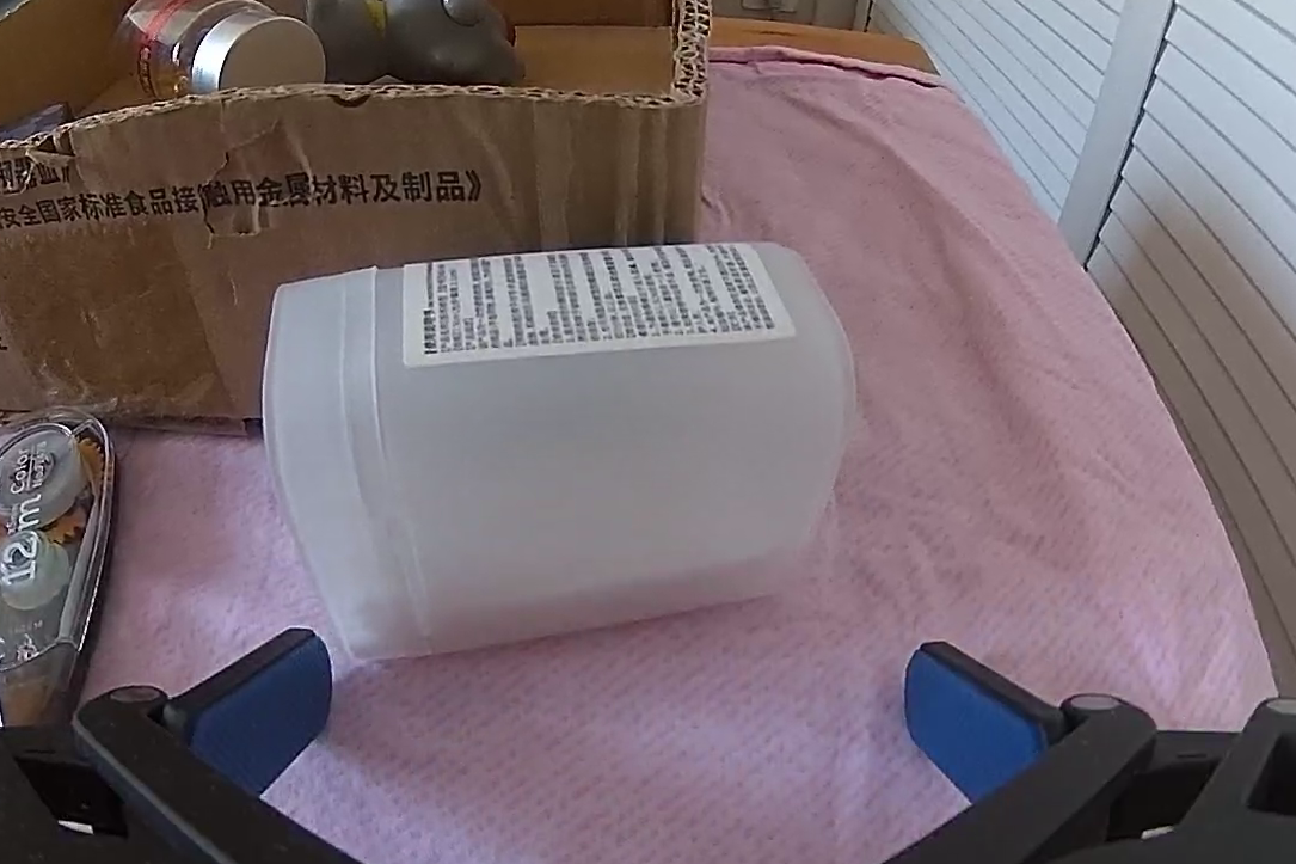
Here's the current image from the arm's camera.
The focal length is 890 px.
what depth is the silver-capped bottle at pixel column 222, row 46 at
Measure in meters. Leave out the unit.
0.230

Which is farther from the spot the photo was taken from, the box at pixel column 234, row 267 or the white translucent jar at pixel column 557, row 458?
box

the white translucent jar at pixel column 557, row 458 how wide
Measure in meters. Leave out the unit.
0.083

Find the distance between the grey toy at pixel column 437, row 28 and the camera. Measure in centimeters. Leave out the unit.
26.5

